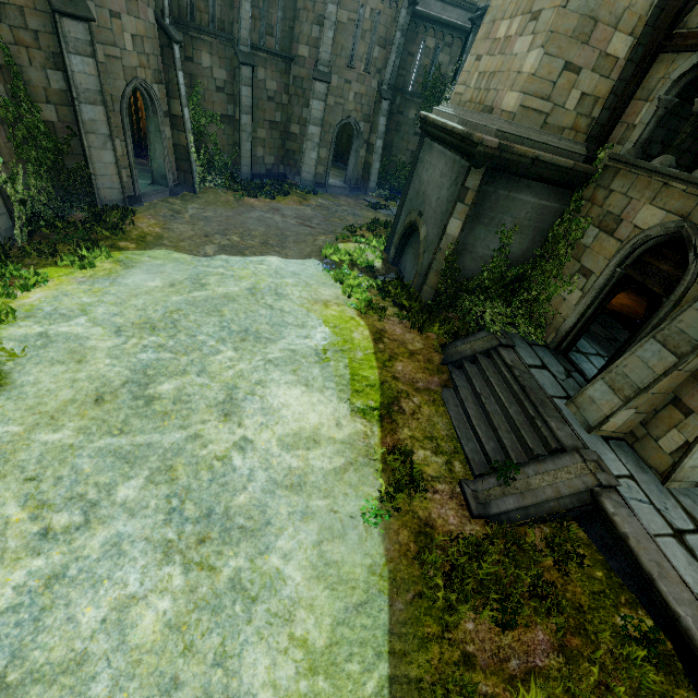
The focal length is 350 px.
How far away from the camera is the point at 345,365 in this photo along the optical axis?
811 cm

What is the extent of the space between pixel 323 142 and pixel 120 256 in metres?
14.9

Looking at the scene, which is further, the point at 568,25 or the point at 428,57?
the point at 428,57

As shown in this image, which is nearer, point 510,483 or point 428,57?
point 510,483

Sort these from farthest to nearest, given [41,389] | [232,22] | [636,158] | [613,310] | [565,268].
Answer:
[232,22] → [613,310] → [565,268] → [636,158] → [41,389]

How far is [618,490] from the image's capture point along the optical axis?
5996 millimetres

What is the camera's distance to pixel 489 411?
25.3ft

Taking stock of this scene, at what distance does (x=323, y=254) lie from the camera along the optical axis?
1302 cm

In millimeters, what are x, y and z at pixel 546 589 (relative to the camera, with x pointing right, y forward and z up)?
(3009, 5305, -3655)

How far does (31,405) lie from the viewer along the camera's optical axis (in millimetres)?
5539

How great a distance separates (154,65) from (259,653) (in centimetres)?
1749

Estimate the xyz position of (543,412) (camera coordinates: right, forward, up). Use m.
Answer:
(4.01, 7.20, -1.32)

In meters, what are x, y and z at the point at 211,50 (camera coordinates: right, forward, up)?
(-6.09, 15.41, 13.17)

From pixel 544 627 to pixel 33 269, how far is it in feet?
40.1

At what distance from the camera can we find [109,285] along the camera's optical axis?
29.3 ft

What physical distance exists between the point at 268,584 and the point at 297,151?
21.9m

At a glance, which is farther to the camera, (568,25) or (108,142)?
(108,142)

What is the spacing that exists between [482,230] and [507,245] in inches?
37.5

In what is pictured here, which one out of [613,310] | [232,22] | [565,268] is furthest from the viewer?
[232,22]

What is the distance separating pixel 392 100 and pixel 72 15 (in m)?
16.6

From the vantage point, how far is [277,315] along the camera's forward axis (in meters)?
9.02

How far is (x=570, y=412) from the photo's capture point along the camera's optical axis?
24.0 ft

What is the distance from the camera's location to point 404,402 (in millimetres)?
7863
